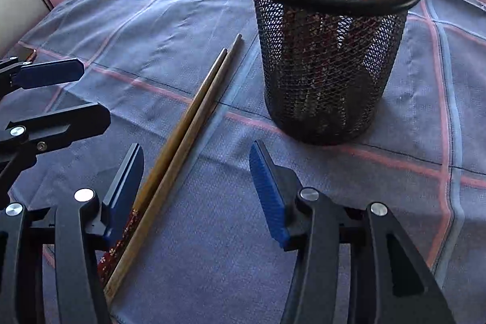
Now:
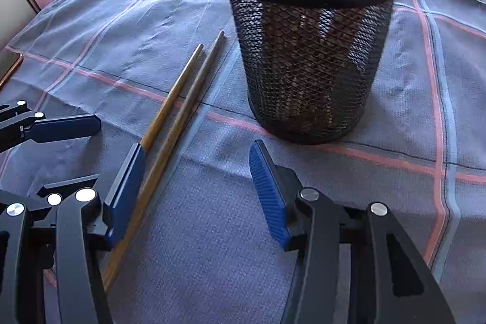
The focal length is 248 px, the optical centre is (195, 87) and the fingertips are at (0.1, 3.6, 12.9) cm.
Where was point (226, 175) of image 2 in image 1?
[243, 173]
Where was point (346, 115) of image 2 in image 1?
[359, 118]
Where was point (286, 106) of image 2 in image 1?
[304, 107]
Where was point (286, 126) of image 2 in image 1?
[303, 126]
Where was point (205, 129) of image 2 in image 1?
[223, 128]
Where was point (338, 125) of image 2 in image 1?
[351, 127]
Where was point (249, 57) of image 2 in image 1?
[269, 59]
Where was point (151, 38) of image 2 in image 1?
[168, 38]
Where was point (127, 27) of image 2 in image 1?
[144, 27]
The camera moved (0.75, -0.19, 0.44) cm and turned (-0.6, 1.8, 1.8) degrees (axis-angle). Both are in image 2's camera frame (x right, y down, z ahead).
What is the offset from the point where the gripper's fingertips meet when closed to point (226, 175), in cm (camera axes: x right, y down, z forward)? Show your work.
Same point in image 1: (243, 173)
Lens distortion: too large to triangulate
Depth ≈ 13.0 cm
Right of the camera ≈ 1.7 cm
Down from the camera ≈ 4.9 cm
Offset = (right, down, depth) − fingertips = (1.7, 4.9, 13.0) − (0.1, 3.6, 12.9) = (1.6, 1.3, 0.1) cm
Between the fingers? maybe
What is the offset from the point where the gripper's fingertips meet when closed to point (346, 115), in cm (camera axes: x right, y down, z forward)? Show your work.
Same point in image 1: (359, 118)
Lens distortion: too large to triangulate
Depth ≈ 11.0 cm
Right of the camera ≈ 7.8 cm
Down from the camera ≈ 1.5 cm
Offset = (right, down, depth) − fingertips = (7.8, 1.5, 11.0) − (0.1, 3.6, 12.9) = (7.7, -2.1, -1.9) cm
Between the fingers? no
